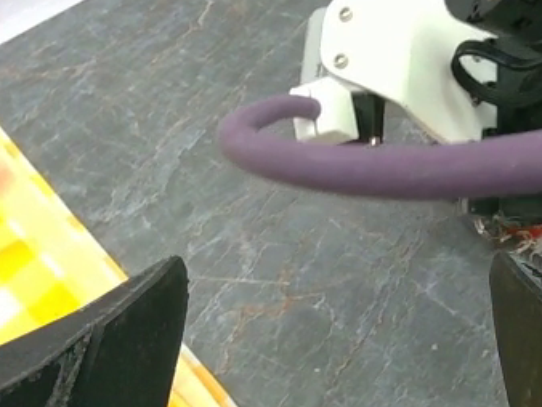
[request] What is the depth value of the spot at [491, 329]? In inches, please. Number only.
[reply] 12.6
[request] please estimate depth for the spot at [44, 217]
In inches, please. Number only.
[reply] 17.3
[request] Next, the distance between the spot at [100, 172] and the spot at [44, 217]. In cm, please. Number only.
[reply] 4.9
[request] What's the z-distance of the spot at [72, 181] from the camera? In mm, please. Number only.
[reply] 462
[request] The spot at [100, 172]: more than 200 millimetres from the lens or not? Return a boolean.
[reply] true
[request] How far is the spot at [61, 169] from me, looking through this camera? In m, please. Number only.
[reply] 0.474
